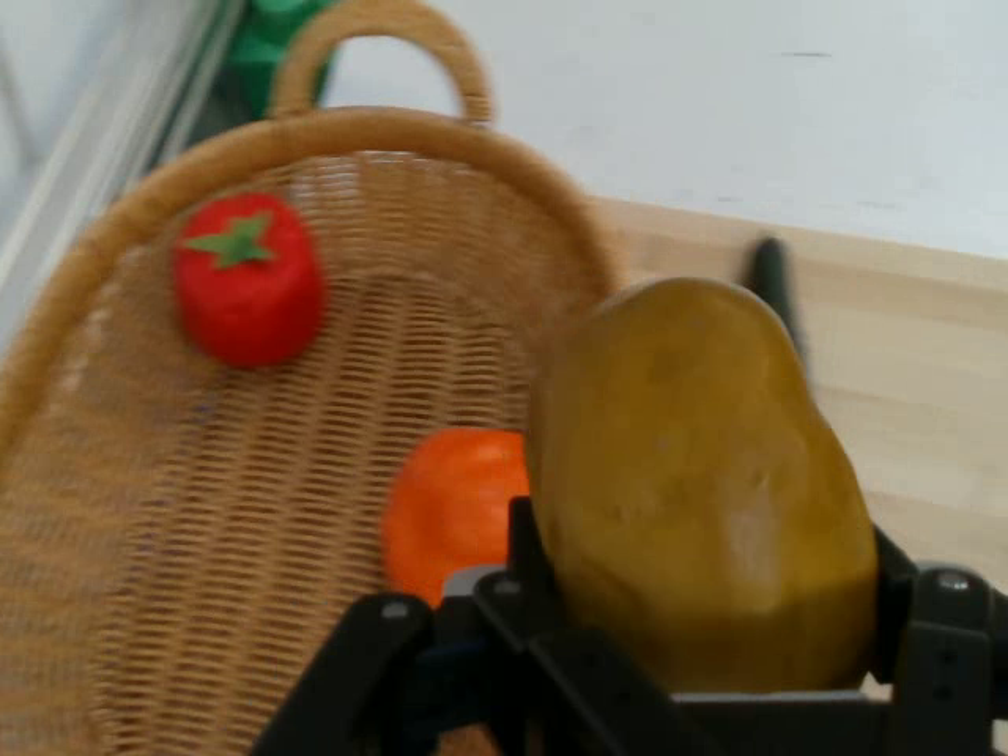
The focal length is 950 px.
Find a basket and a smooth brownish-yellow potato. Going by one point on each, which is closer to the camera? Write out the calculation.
Basket: at (191, 500), depth ≈ 43.4 cm
Smooth brownish-yellow potato: at (701, 515), depth ≈ 13.6 cm
Depths: 13.6 < 43.4
Closer: smooth brownish-yellow potato
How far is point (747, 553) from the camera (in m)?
0.13
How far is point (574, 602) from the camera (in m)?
0.14
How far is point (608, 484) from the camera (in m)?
0.14
